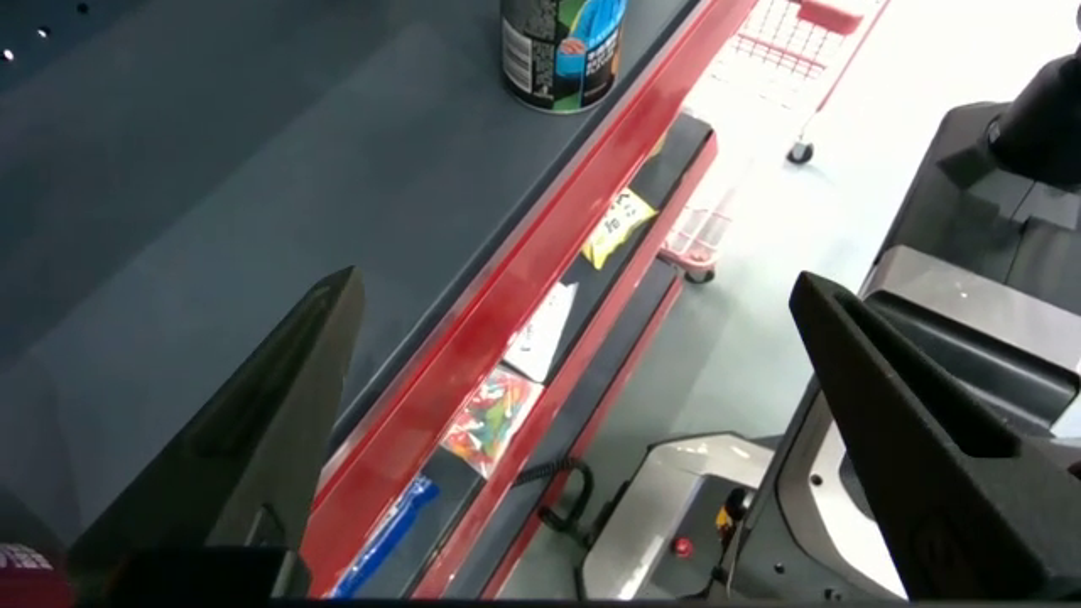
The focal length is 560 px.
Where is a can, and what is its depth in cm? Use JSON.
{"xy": [561, 32], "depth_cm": 27.5}
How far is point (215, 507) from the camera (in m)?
0.07
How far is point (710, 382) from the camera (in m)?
1.24
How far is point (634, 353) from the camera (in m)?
1.18
